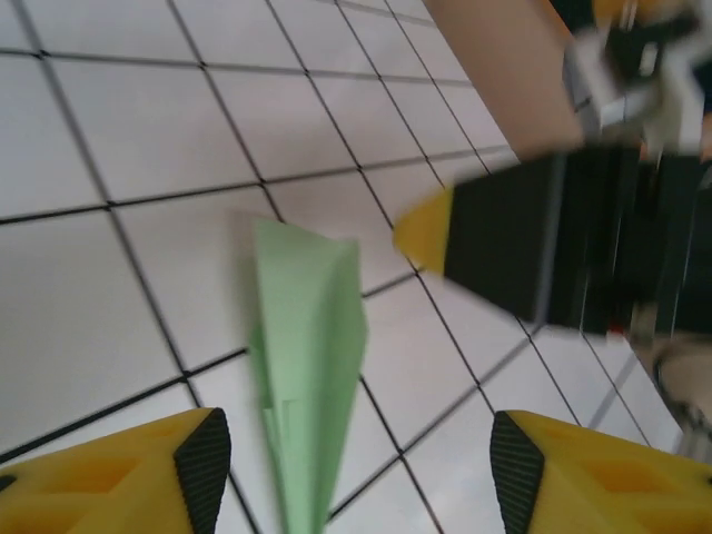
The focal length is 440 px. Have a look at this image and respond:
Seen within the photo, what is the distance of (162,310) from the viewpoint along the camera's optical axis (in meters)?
0.227

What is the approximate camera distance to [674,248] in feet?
0.434

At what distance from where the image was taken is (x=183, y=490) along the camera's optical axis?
72 mm

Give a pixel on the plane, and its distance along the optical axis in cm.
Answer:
(306, 346), 26.8 cm

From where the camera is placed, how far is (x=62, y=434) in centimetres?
18.2

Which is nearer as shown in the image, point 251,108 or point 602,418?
point 251,108

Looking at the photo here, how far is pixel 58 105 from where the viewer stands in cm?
24.0

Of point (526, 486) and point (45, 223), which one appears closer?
point (526, 486)

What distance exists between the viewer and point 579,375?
1.429 ft

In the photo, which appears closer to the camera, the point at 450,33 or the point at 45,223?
the point at 45,223

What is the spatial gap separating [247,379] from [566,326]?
16.6 cm

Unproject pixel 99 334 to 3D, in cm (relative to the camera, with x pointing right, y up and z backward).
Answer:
(-12.0, -3.0, -20.6)

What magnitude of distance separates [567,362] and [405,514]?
0.843ft

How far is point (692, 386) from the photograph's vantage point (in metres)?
0.571

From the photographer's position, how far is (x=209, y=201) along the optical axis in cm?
27.2

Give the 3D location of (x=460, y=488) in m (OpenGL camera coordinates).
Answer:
(0.070, -0.146, -0.290)

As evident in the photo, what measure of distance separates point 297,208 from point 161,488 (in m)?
0.259

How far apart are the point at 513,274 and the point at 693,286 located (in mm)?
65
